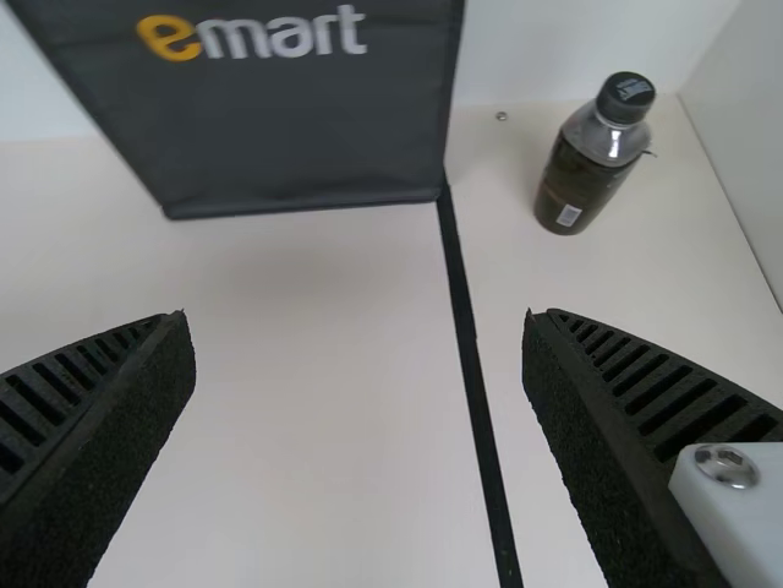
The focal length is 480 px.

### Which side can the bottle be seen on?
Right

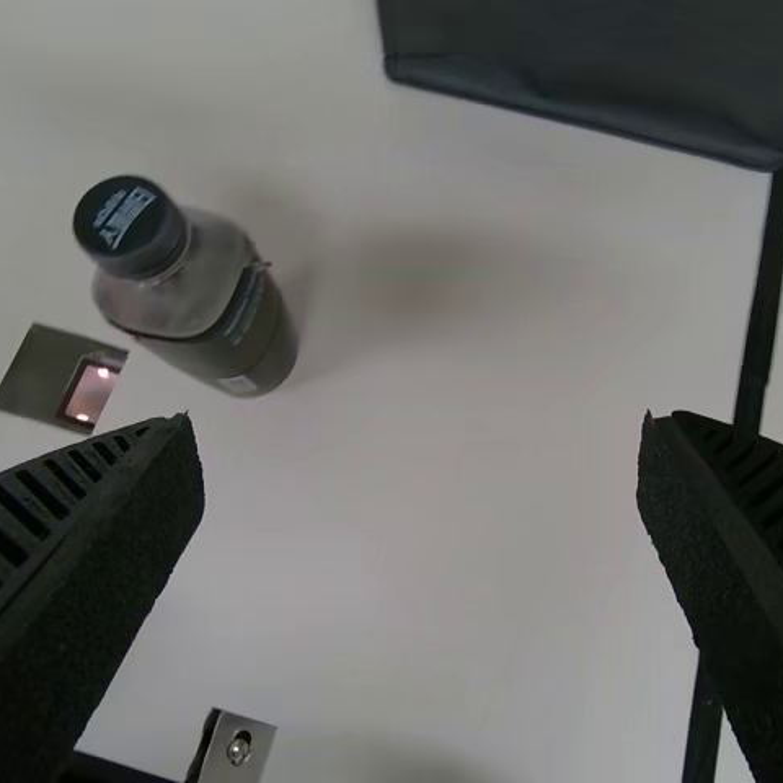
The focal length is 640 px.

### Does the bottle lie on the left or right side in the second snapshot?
Left

